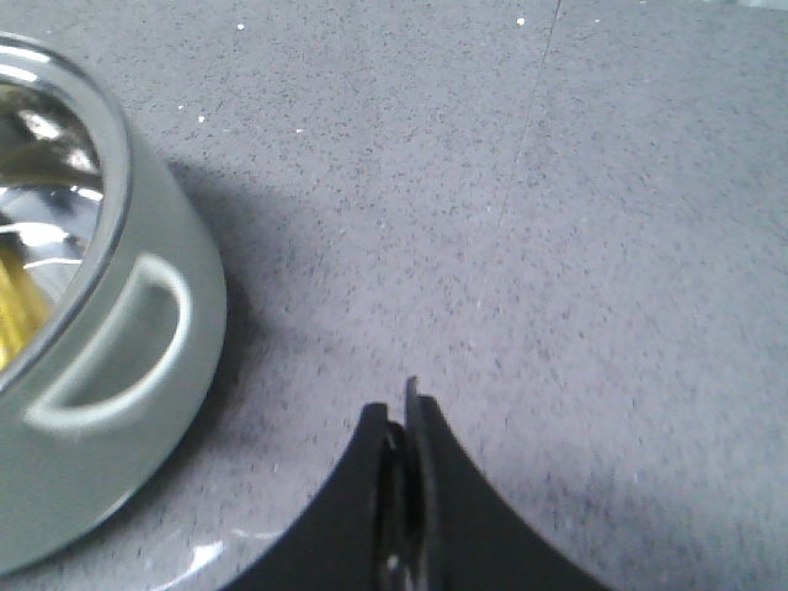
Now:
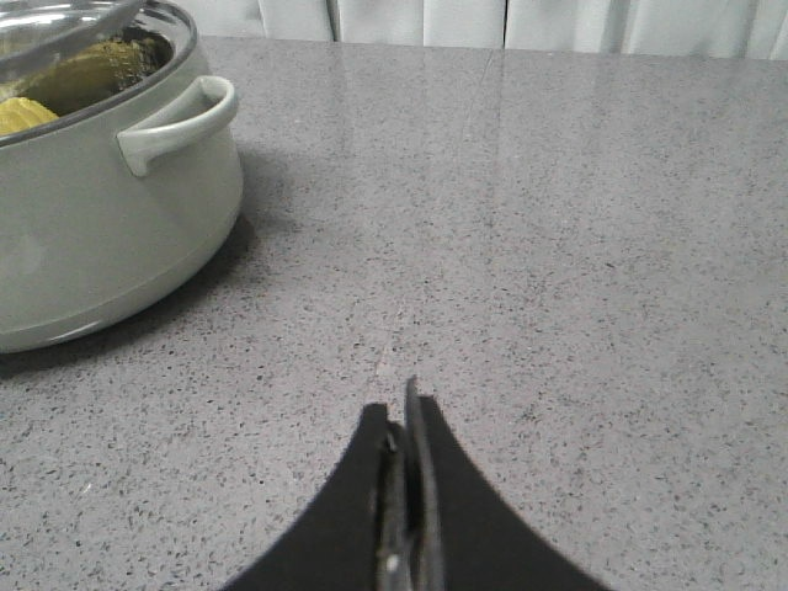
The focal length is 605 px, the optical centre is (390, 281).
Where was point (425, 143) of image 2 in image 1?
[465, 185]
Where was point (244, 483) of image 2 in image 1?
out of view
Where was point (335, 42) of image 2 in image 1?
out of view
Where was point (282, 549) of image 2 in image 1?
on the gripper
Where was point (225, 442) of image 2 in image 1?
out of view
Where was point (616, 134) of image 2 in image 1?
[724, 181]
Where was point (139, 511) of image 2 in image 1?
out of view
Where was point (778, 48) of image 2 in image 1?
out of view
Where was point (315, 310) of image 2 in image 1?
hidden
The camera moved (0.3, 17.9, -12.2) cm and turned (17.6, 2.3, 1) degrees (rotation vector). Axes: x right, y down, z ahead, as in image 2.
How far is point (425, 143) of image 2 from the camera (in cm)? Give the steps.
In image 1: (465, 185)
Lens distortion: small
With the camera's turn undone = (465, 185) rotated by (-17.6, -2.3, -1) degrees = (440, 371)
Parallax in y = 371 - 143 = 228 px
Pixels from centre = 371 - 281 = 90 px
Depth = (focal length · move down - pixels from centre · move ahead) / parallax = (605 · 17.9 - 90 · (-12.2)) / 228 = (10829.5 - (-1098)) / 228 = 11927.5 / 228 = 52.3 cm
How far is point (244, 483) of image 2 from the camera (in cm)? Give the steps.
In image 1: out of view, so can't triangulate
Estimated depth ≈ 28.5 cm
